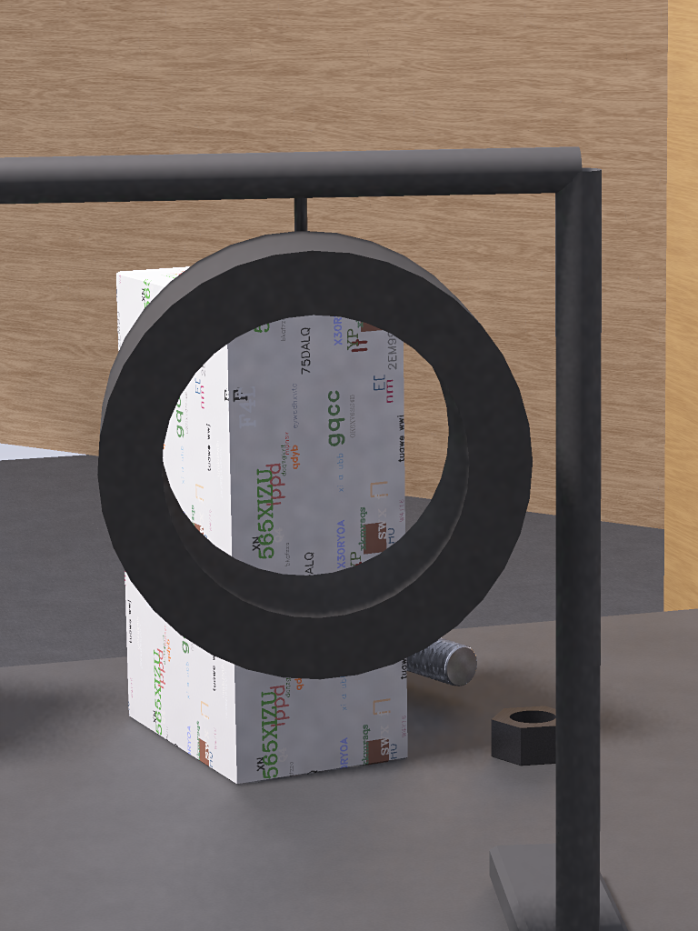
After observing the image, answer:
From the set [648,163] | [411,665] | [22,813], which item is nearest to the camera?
[22,813]

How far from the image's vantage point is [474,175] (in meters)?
0.73

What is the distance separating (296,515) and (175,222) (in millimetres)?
4441

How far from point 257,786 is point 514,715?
98mm

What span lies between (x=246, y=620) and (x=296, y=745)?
0.870 feet

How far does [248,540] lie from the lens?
37.14 inches

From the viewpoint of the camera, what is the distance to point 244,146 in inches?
205.78

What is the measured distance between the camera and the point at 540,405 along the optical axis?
4.92 metres

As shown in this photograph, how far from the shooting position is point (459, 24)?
4902 millimetres

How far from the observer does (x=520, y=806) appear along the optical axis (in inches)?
36.59

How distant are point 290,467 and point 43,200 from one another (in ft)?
0.78

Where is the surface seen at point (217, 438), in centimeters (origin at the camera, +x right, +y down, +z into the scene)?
(-4.4, -0.9, 94.3)

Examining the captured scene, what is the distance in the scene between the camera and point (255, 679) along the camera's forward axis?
3.127 feet

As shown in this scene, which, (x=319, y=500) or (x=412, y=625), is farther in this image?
(x=319, y=500)

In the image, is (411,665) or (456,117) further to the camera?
(456,117)

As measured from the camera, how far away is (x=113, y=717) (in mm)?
1042

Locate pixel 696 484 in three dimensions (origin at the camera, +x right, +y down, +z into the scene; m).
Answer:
(0.333, 0.018, 2.714)
